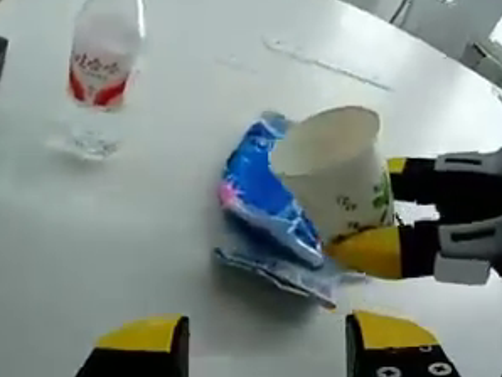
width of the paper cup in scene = 0.054 m
